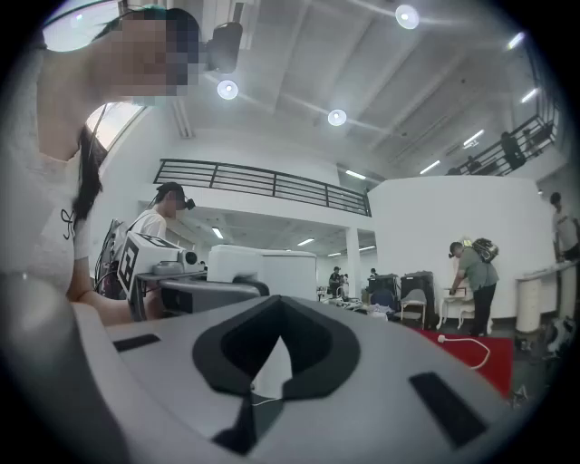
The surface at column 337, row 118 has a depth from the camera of 2877 mm.
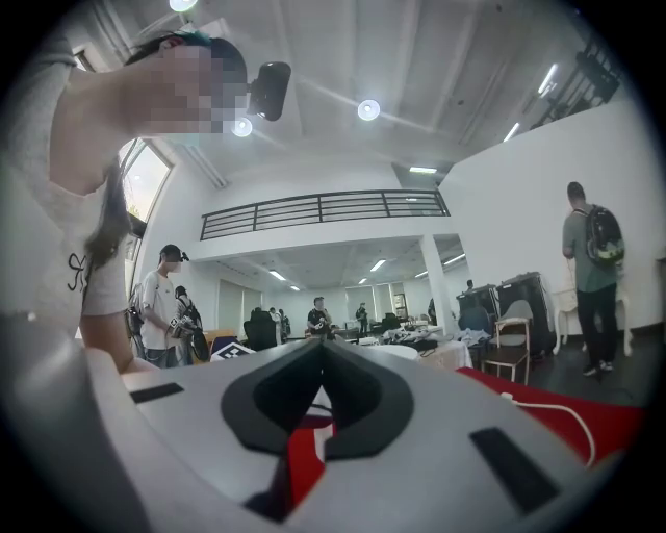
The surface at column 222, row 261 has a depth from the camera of 3737 mm.
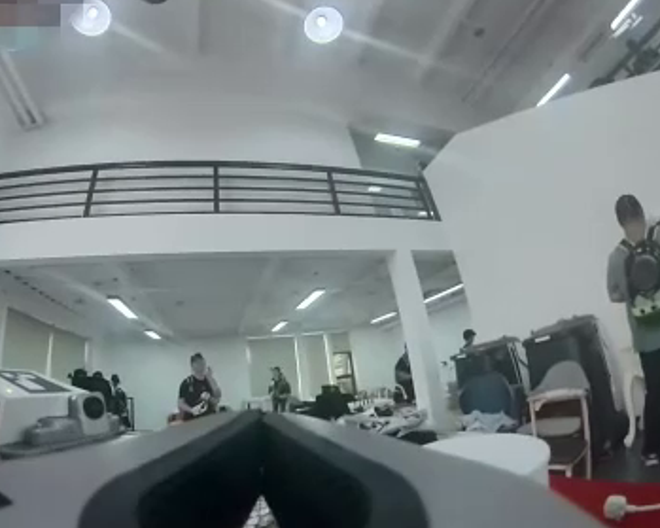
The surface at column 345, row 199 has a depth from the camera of 3717 mm.
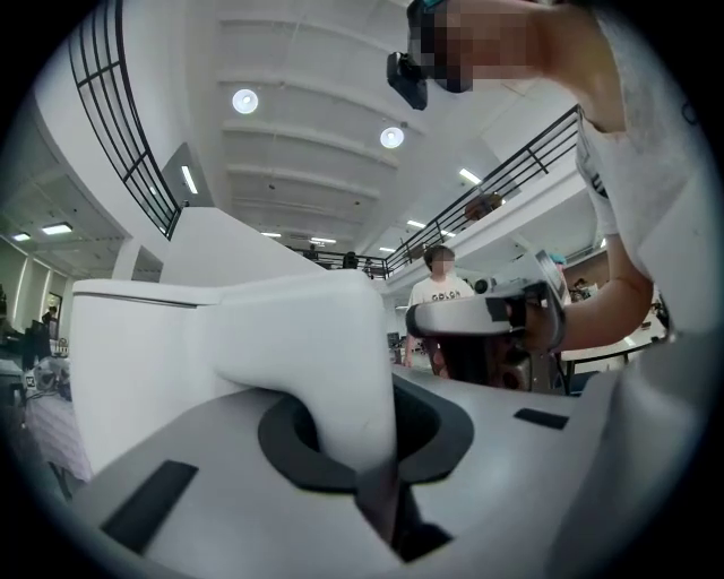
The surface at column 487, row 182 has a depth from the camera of 2693 mm.
